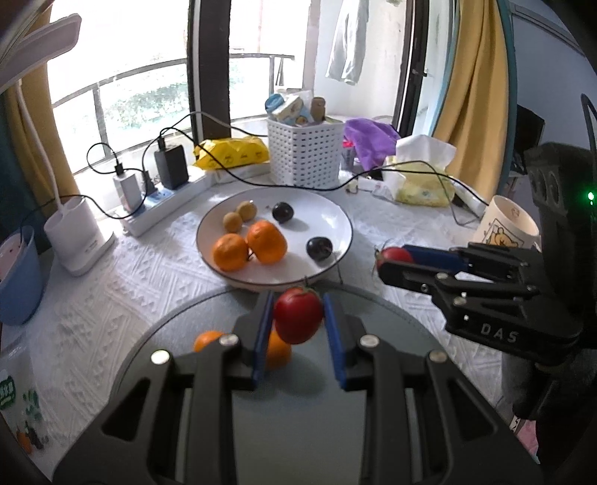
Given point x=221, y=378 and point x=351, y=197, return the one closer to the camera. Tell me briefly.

Comparing point x=221, y=378 with point x=351, y=197, the nearer to the camera is point x=221, y=378.

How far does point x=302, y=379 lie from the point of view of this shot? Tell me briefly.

From the lens, point x=302, y=379 is about 0.156 m away.

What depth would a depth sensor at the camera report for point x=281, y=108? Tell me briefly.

In this image, the depth of point x=281, y=108 is roughly 0.284 m.

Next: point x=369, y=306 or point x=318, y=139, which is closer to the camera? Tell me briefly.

Of point x=369, y=306 and point x=318, y=139, the shallower in depth is point x=369, y=306.

